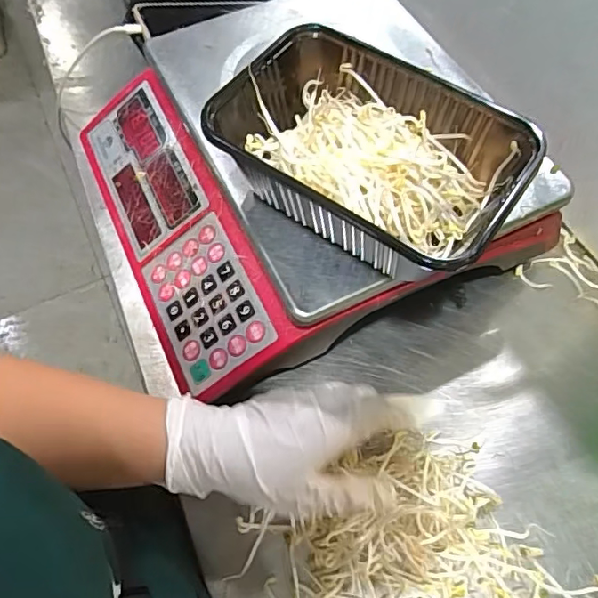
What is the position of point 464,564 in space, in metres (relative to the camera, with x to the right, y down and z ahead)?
(0.107, 0.173, 0.341)

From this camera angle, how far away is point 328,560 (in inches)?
13.58

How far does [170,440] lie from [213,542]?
4.28 inches

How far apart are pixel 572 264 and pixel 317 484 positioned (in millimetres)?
310

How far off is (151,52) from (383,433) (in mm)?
367

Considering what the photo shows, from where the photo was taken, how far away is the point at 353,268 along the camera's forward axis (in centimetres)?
33.9

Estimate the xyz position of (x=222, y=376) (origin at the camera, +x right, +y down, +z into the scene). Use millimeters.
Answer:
(-53, 54, 364)

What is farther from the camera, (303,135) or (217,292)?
(217,292)

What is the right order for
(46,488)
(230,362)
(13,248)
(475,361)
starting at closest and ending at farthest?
(46,488) < (230,362) < (475,361) < (13,248)

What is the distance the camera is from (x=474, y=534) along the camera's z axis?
35.2cm

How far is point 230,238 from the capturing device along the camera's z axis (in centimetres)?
39.1

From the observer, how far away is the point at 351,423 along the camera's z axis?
30.7 cm

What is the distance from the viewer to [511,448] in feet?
1.265

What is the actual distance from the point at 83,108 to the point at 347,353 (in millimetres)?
426

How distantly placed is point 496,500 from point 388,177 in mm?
235

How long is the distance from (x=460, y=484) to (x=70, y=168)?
157.7cm

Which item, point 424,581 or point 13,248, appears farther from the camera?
point 13,248

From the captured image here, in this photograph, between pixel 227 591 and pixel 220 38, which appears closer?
pixel 227 591

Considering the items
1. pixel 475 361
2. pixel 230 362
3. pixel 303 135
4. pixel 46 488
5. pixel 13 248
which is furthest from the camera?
pixel 13 248

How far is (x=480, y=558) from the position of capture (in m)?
0.344

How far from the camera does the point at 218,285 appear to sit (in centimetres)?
38.5

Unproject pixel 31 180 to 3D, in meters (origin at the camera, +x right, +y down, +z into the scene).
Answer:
(-0.836, -0.372, 1.641)

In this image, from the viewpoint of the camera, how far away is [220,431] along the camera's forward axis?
297mm
